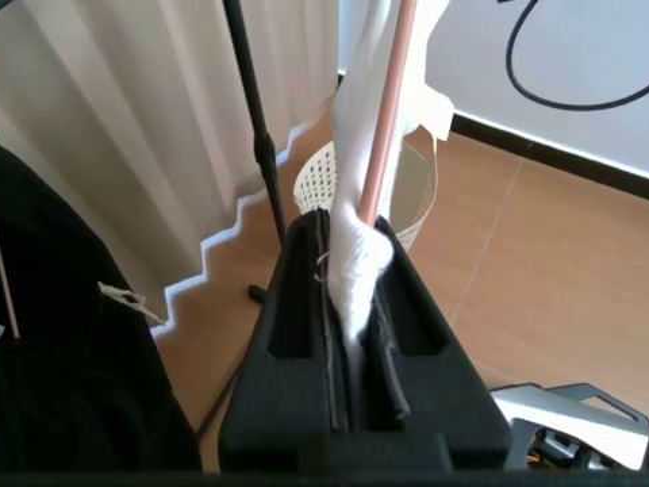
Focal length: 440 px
Question: Compute the depth of the point at 622,27 in camera coordinates. (in m)
Answer: 1.13

Question: What's the straight distance from the point at 568,284 over to the point at 571,190? (in m)
Answer: 0.36

Question: Camera-to-point at 148,188 range? (in m)
Answer: 1.04

Question: Judging from the image, how far is the point at 613,348 from the point at 622,27? (in m)
Answer: 0.85

